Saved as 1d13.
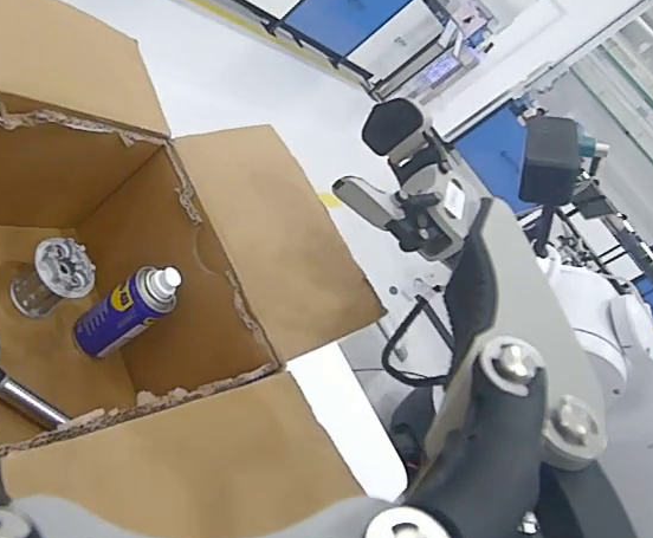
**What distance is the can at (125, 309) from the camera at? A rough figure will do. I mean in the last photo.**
About 0.5 m

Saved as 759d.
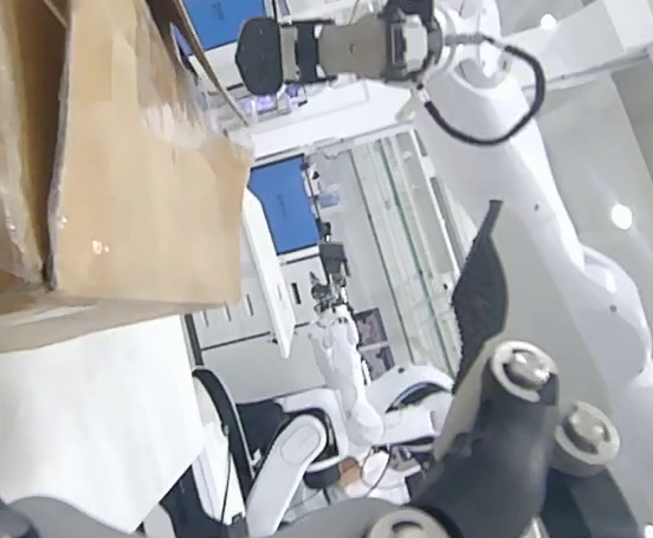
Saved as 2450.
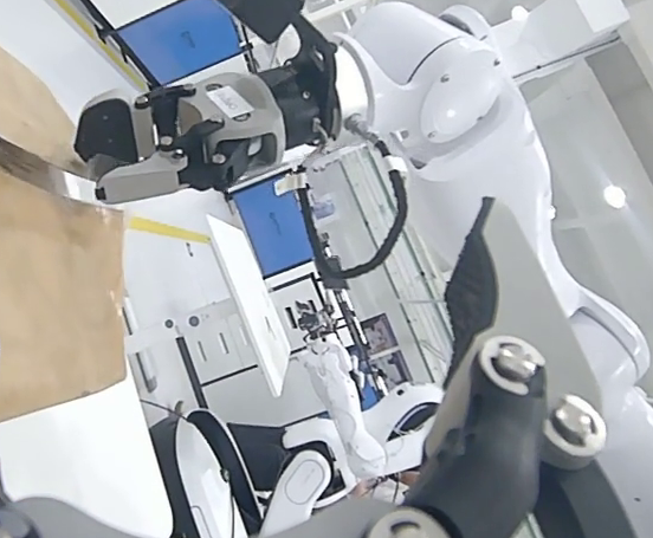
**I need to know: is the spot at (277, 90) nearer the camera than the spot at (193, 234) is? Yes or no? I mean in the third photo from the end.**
No

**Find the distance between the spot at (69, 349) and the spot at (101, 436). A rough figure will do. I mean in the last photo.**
About 0.4 m

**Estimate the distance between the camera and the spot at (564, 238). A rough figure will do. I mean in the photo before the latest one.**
About 0.6 m

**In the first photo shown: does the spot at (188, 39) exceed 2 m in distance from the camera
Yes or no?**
Yes

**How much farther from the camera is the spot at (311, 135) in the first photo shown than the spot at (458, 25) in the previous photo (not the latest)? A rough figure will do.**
3.1 m

